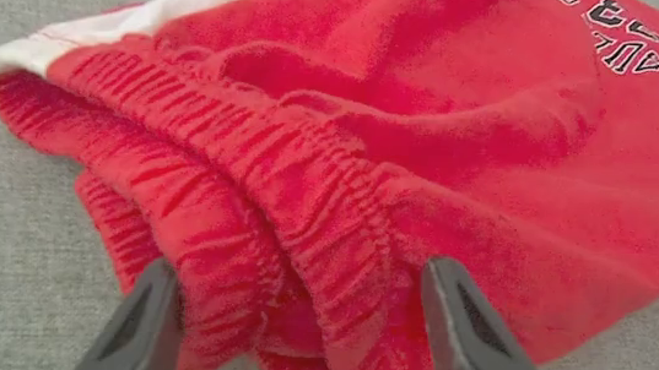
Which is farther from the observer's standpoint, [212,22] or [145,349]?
[212,22]

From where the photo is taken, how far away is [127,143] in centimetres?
12.5

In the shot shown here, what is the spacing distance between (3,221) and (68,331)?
32 mm

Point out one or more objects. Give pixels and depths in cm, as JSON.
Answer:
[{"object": "gathered waistband", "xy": [282, 191], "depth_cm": 10.8}]

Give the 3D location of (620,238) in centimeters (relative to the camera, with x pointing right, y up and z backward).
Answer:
(8.6, -1.6, -17.6)

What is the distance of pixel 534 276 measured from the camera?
14.4 cm

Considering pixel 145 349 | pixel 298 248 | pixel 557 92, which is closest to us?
pixel 145 349

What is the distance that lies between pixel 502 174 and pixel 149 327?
12.3 cm

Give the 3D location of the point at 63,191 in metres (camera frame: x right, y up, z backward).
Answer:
(-0.066, -0.002, -0.148)

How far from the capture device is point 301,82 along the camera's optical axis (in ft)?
0.539

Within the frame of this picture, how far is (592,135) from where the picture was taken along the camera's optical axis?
213 mm

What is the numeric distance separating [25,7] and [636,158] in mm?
206

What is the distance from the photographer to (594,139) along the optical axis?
0.212 m

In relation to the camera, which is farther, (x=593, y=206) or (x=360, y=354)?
(x=593, y=206)

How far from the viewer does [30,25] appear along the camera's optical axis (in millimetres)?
181

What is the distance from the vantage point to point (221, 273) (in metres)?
0.104

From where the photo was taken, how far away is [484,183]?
0.173m

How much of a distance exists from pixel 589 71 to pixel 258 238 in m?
0.183
